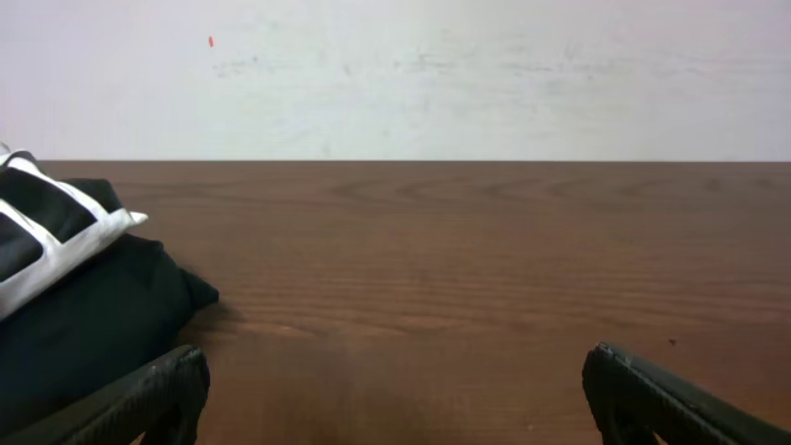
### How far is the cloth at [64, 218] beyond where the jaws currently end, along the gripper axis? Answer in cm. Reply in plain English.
The forward distance from the fingertips along the gripper's axis to the cloth at [64, 218] is 12.5 centimetres.

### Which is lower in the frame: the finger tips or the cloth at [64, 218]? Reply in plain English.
The finger tips are lower in the frame.

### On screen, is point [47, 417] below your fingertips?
Yes.

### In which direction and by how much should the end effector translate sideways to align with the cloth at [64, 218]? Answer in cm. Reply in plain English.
The horizontal offset in the image from the tool tip to the cloth at [64, 218] is 18.2 centimetres left.

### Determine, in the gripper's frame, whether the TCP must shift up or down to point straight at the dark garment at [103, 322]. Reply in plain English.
To aim directly at the dark garment at [103, 322], the end effector must shift, in its own frame, down.

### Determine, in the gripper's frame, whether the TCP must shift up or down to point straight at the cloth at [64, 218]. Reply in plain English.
In the gripper's frame, pointing straight at the cloth at [64, 218] requires the gripper to move down.

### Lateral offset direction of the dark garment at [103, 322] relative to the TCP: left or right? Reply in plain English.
The lateral correction needed for the dark garment at [103, 322] is to the left.

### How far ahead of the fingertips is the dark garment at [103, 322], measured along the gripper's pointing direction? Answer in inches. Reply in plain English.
The axial distance from the jaws to the dark garment at [103, 322] is 3.9 inches.

